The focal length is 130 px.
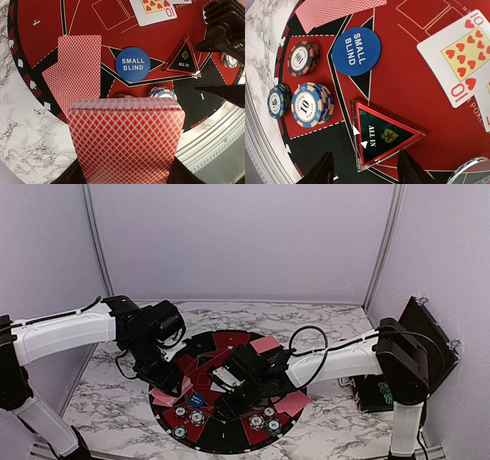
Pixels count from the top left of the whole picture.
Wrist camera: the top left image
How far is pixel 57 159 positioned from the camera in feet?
0.72

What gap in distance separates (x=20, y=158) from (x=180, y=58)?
0.39m

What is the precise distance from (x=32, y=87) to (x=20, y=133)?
113 mm

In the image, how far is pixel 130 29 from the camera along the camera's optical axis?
0.536 ft

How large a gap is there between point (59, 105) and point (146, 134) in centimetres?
16.4

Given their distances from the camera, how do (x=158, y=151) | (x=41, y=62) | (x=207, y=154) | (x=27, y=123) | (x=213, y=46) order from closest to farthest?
(x=158, y=151), (x=213, y=46), (x=41, y=62), (x=27, y=123), (x=207, y=154)

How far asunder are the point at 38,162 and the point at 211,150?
1.372ft

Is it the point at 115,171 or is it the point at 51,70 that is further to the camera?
the point at 51,70

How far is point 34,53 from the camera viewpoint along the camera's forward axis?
0.516 feet

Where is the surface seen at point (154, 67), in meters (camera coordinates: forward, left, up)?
(0.182, -0.042, 0.039)

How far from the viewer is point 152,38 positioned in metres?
0.17

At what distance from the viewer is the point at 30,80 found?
0.17m

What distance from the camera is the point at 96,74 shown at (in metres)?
0.18

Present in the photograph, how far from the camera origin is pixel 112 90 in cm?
18.6

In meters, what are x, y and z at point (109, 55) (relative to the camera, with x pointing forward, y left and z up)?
(0.171, 0.021, 0.054)

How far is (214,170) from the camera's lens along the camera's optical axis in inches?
11.72

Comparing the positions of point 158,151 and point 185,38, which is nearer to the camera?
point 158,151
